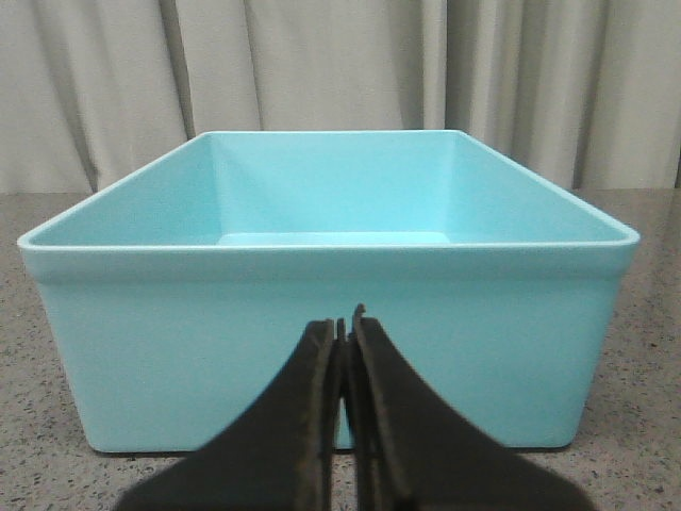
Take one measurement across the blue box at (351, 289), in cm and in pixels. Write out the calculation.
True span ≈ 21.9 cm
Edges: (40, 293), (618, 287)
Span in the image = √((618 − 40)² + (293 − 287)²) = 578 px
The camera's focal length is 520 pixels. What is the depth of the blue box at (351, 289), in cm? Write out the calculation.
Distance = focal length × true span ÷ span in the image = 520 × 21.9 ÷ 578 = 19.7 cm
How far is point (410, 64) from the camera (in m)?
0.652
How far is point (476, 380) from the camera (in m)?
0.215
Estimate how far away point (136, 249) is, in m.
0.191
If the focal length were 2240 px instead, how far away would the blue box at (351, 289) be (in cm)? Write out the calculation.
Distance = focal length × true span ÷ span in the image = 2240 × 21.9 ÷ 578 = 84.9 cm
